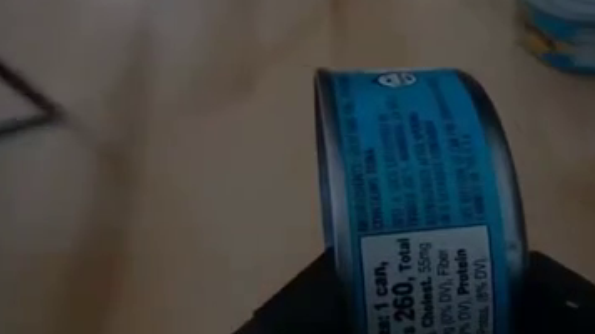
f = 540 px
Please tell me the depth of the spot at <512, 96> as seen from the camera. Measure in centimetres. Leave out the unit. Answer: 23.2
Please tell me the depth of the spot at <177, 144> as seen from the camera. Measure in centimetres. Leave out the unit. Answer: 30.3
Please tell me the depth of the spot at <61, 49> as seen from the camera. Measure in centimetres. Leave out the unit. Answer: 41.0
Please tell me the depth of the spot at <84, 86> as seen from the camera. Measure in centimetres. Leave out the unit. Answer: 37.1
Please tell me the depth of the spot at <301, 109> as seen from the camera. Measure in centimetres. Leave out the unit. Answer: 28.1
